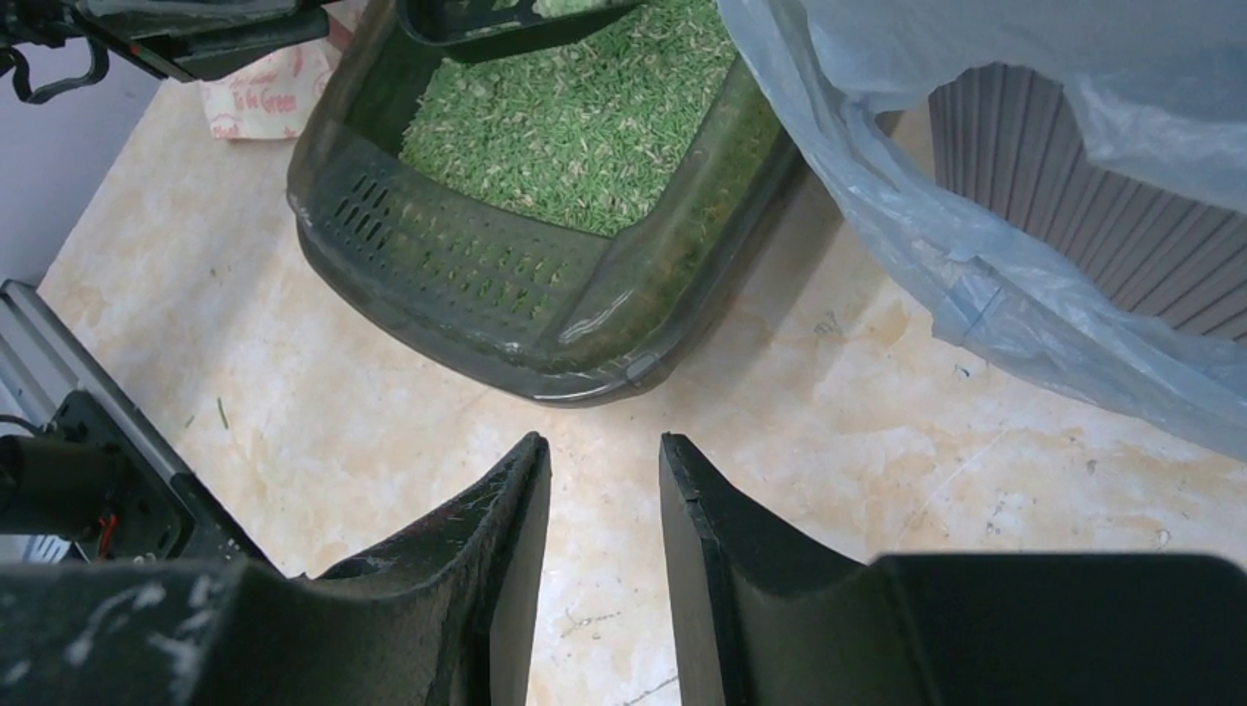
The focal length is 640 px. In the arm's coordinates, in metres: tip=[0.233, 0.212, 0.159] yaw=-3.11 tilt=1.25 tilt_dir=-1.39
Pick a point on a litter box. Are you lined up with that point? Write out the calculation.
Litter box: pixel (565, 312)
Where the gripper would land, going straight down: (745, 511)
Error right in the picture ≈ -0.047 m
Error up in the picture ≈ 0.068 m
Picture right, in the arm's axes = (cos(yaw), sin(yaw)) = (cos(-3.11), sin(-3.11)) = (-1.000, -0.032)
Picture up, in the arm's axes = (-sin(yaw), cos(yaw)) = (0.032, -1.000)
Move = error right · picture right + error up · picture up = -0.047 · (-1.000, -0.032) + 0.068 · (0.032, -1.000) = (0.049, -0.066) m
New position = tip + move = (0.233, 0.212) + (0.049, -0.066) = (0.282, 0.146) m
Length of the move = √(0.049² + (-0.066)²) = 0.082 m
Lined up (within 0.02 m)? 0.082 ≥ 0.02, so no
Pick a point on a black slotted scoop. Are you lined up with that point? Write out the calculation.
Black slotted scoop: pixel (478, 30)
Where the gripper would land, going straight down: (745, 511)
Error right in the picture ≈ -0.080 m
Error up in the picture ≈ 0.197 m
Picture right, in the arm's axes = (cos(yaw), sin(yaw)) = (cos(-3.11), sin(-3.11)) = (-1.000, -0.032)
Picture up, in the arm's axes = (-sin(yaw), cos(yaw)) = (0.032, -1.000)
Move = error right · picture right + error up · picture up = -0.080 · (-1.000, -0.032) + 0.197 · (0.032, -1.000) = (0.086, -0.194) m
New position = tip + move = (0.233, 0.212) + (0.086, -0.194) = (0.319, 0.018) m
Length of the move = √(0.086² + (-0.194)²) = 0.212 m
Lined up (within 0.02 m)? 0.212 ≥ 0.02, so no
